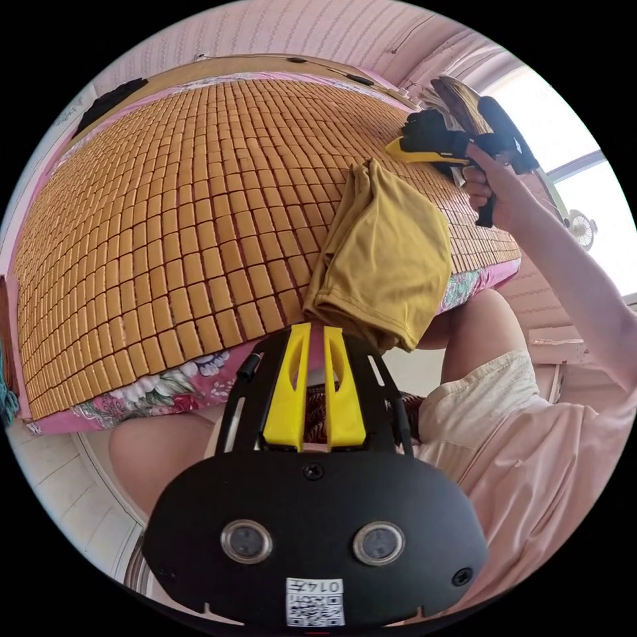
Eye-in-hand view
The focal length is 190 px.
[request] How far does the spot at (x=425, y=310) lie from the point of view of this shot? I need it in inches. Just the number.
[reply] 11.4
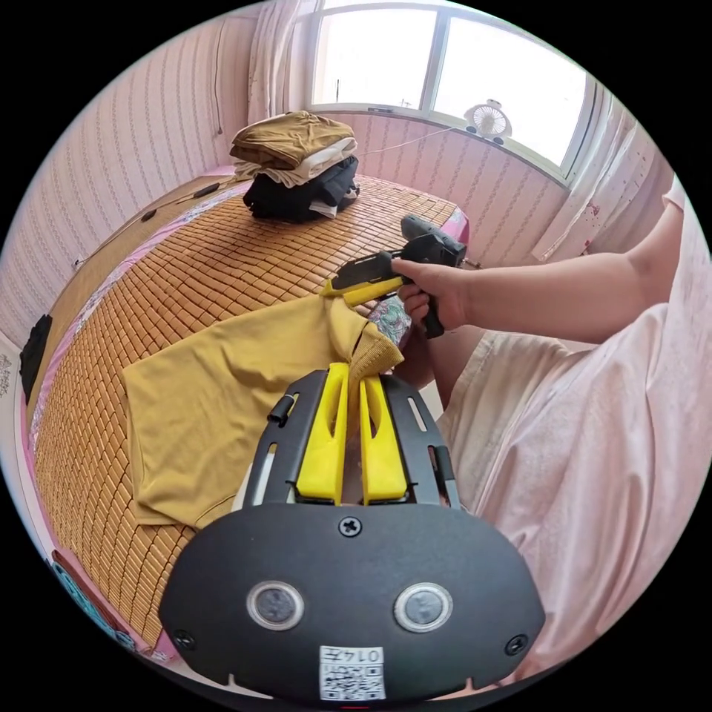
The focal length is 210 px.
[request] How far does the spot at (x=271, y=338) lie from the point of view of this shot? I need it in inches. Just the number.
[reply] 12.7
